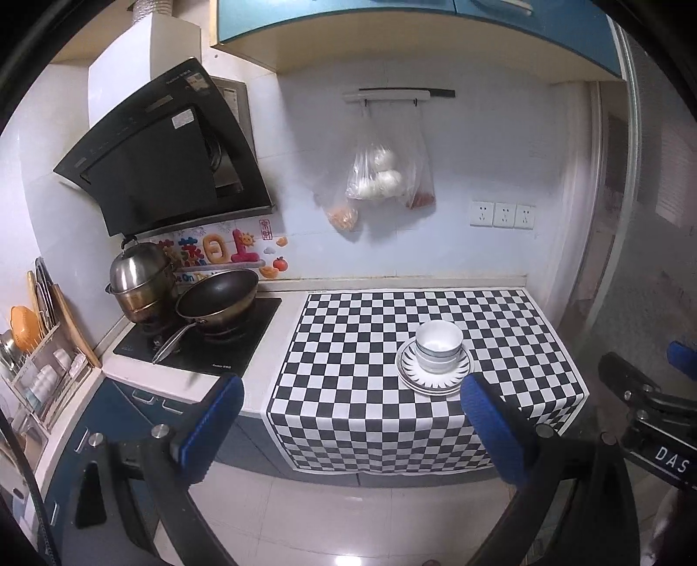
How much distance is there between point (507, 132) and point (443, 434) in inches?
40.50

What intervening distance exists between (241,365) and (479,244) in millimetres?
979

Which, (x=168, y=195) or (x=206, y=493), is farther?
(x=206, y=493)

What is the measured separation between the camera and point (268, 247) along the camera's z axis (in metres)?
1.05

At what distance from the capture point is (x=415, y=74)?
648 millimetres

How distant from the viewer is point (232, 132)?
2.105ft

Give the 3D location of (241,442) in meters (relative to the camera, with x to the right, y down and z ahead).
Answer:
(-0.404, 0.544, 0.831)

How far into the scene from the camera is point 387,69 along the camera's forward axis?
649 mm

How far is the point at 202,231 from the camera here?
1.02 metres

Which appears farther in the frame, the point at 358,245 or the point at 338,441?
the point at 358,245

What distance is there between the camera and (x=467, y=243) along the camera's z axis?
38.08 inches

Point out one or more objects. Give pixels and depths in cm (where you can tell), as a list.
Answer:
- steel steamer pot (140, 279): 77.9 cm
- hob (201, 340): 85.9 cm
- checkered cloth (349, 348): 82.9 cm
- dark wok (218, 301): 98.2 cm
- dish rack (39, 375)

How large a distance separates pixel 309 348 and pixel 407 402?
1.172 feet

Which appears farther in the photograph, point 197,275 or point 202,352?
point 197,275

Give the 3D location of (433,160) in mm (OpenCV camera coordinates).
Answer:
(293, -479, 813)

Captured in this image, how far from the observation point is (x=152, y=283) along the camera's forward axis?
81.4 cm

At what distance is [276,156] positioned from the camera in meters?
0.85

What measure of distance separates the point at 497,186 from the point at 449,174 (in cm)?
19.9
